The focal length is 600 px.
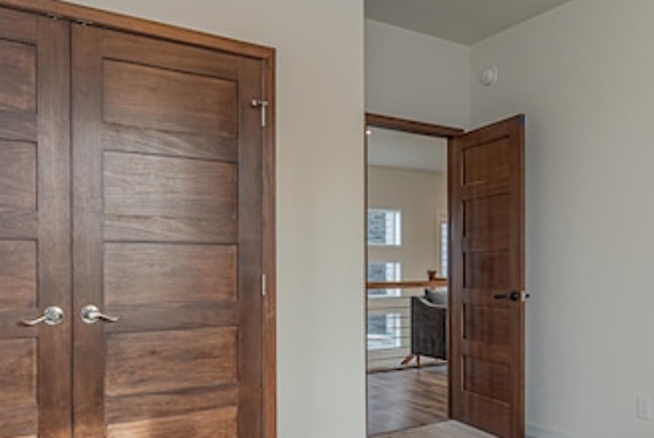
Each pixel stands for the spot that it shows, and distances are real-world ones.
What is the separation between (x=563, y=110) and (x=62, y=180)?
2809 mm

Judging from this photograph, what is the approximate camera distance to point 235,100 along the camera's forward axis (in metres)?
2.83

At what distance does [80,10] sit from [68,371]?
1.38 m

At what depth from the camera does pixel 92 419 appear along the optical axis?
2.47 meters

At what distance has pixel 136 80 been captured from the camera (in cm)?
265

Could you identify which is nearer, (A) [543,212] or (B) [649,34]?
(B) [649,34]

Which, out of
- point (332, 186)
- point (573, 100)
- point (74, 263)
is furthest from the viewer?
point (573, 100)

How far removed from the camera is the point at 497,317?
379 cm

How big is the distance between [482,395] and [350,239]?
1655mm

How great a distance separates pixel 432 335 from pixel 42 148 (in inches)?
195

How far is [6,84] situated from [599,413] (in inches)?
130

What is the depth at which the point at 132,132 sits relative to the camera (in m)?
2.63

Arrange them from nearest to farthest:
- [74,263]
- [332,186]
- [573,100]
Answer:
[74,263] → [332,186] → [573,100]

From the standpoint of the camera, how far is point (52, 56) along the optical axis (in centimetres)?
252

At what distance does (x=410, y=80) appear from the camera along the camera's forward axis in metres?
4.22

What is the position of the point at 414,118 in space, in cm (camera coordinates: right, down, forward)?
(63, -69, 418)

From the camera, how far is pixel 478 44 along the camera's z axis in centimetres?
444

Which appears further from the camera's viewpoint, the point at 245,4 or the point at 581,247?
the point at 581,247

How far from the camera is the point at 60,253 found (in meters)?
2.47

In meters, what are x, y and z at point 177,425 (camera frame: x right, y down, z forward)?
(-0.62, 0.88, 2.61)

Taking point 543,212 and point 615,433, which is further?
point 543,212

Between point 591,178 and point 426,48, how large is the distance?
157 centimetres

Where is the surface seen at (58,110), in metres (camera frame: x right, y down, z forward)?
(-0.99, -0.40, 2.51)
